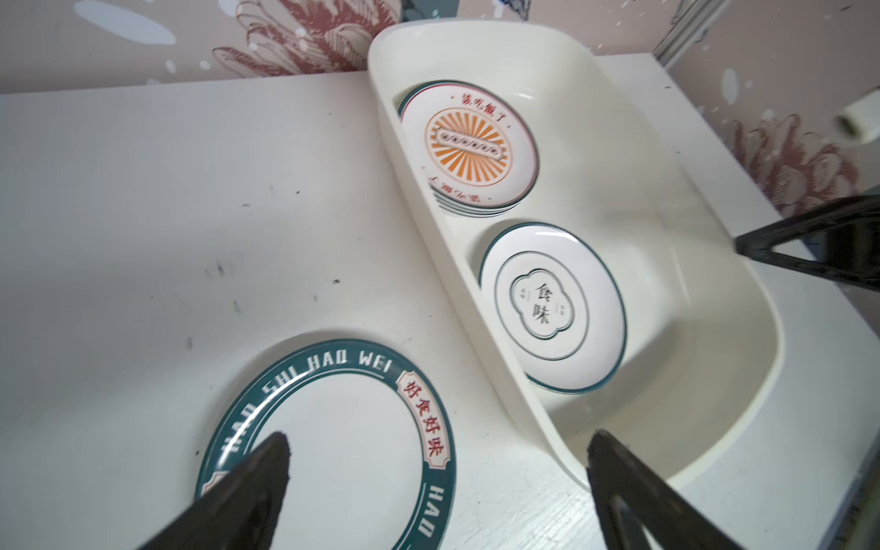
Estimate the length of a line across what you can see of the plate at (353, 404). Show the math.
Actual span ≈ 17.8 cm
Edge pixels: (210, 441), (453, 446)
Span in pixels = √((453 - 210)² + (446 - 441)²) = 243 px
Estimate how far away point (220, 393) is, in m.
0.241
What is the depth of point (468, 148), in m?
0.381
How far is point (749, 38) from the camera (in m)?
0.593
